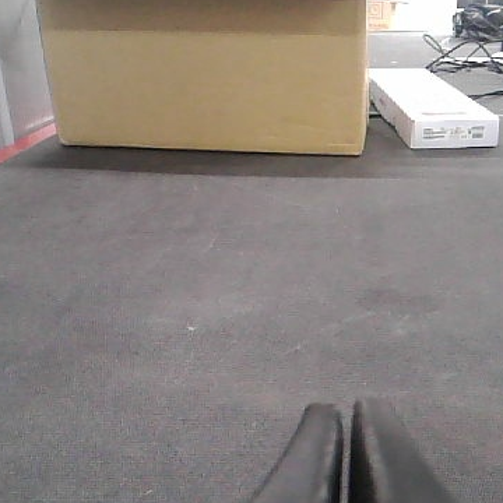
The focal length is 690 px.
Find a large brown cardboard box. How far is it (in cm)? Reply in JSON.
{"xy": [201, 62], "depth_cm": 95.9}
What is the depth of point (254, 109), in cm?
98.4
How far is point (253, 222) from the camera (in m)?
0.738
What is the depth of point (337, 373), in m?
0.465
